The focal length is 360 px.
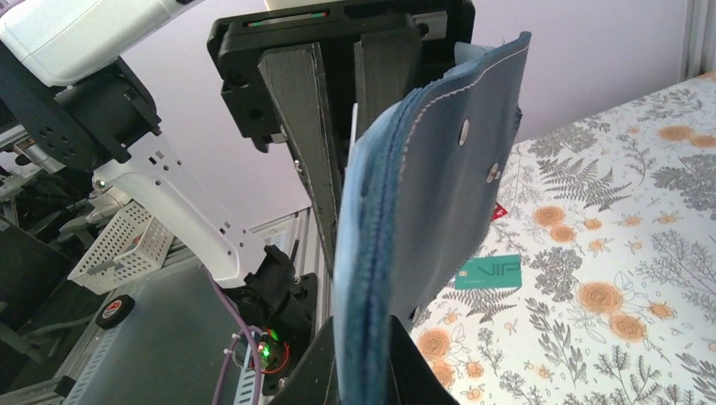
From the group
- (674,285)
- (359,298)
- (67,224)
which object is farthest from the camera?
(67,224)

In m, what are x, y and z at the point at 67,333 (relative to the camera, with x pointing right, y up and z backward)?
(-1.224, -0.537, -1.505)

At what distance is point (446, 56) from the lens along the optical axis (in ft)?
0.477

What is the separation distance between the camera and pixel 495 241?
0.526 metres

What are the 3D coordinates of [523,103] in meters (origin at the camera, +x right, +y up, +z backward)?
(0.308, 0.192, -0.677)

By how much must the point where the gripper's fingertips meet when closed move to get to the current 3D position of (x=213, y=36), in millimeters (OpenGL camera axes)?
(-56, 96, -37)

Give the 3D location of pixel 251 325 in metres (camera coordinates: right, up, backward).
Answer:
(-0.146, -0.161, -0.487)

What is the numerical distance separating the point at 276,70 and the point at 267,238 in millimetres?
688

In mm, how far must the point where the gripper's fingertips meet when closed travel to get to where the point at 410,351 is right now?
26

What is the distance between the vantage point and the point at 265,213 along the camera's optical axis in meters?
0.808

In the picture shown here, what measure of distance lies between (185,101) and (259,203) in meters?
0.251

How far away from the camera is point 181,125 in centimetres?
67.8

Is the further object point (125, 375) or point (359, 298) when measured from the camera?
point (125, 375)

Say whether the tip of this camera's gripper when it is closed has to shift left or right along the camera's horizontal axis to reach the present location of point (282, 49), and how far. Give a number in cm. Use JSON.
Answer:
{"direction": "left", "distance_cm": 2.8}

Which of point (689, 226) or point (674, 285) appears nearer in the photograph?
point (674, 285)

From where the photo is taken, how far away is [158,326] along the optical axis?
69.5 cm

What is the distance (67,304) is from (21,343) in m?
0.206

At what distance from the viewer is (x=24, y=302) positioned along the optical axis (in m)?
1.706

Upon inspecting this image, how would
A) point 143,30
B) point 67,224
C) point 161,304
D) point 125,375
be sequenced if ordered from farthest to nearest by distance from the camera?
point 67,224, point 161,304, point 125,375, point 143,30

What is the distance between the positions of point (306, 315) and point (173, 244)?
0.571 meters

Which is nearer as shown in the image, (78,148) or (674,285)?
(78,148)

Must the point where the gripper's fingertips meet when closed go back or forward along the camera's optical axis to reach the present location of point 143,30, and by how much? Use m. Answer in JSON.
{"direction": "forward", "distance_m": 0.162}

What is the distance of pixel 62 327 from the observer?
5.008 ft

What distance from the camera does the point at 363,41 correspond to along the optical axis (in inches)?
4.64

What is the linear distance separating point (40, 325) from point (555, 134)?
84.87 inches

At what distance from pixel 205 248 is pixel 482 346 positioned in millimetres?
338

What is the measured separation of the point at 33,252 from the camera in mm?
1799
